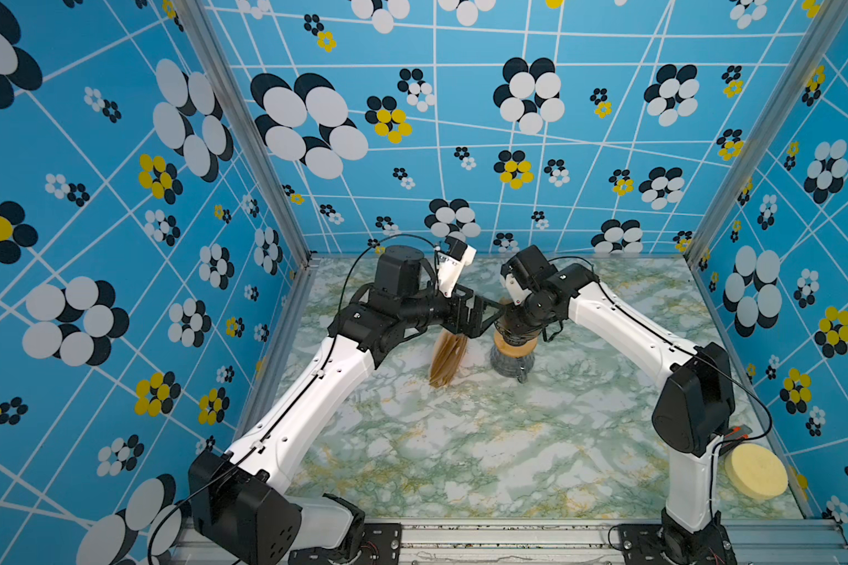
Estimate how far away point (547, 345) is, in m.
1.032
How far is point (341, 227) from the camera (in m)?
1.193
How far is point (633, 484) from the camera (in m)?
0.823
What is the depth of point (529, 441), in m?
0.879
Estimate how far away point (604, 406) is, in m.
0.927
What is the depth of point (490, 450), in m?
0.867
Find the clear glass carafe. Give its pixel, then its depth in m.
(520, 367), 0.901 m
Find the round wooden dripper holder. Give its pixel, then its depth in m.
(515, 351), 0.904 m
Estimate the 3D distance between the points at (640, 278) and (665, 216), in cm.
18.6
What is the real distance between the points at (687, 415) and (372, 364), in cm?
39.8
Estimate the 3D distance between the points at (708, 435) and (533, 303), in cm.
32.5
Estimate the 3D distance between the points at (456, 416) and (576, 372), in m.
0.311
